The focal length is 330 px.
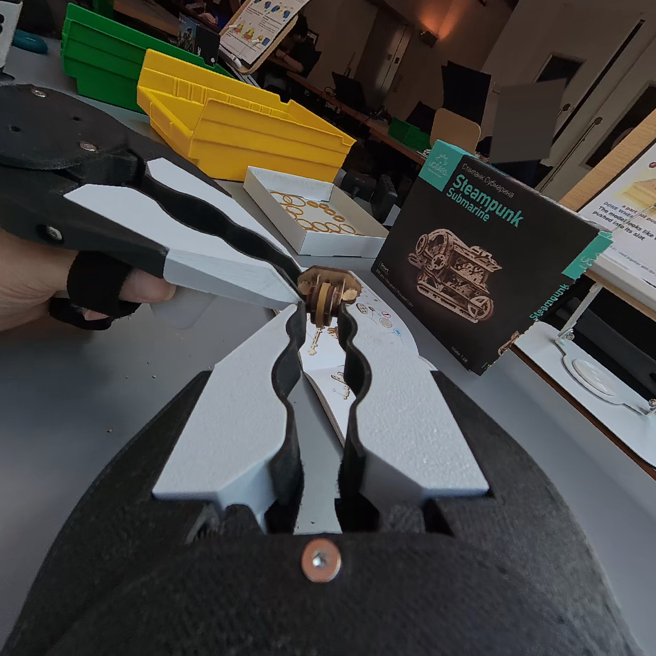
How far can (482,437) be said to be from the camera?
0.243 ft

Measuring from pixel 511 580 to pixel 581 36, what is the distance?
218.61 inches

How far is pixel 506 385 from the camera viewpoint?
371 millimetres

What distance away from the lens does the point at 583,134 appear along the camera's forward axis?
3.735 meters

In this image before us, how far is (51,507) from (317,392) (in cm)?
16.1

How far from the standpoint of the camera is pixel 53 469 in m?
0.157

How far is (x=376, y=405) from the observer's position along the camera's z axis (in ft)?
0.271

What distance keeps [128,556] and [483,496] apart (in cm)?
6.4

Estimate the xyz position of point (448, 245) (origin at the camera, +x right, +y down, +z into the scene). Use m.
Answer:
(0.133, -0.091, 0.362)

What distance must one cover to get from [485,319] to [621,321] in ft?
3.778

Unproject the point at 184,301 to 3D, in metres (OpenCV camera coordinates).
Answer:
(-0.071, -0.013, 0.161)

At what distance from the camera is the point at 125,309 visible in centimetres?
15.9

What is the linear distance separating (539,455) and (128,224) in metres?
0.359

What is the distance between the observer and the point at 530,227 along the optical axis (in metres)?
0.298

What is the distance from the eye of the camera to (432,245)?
37.9 centimetres

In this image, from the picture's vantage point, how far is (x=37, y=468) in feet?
0.511

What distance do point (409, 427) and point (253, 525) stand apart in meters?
0.039

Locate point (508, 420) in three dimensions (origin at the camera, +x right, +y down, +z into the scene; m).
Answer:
(0.178, 0.091, 0.323)
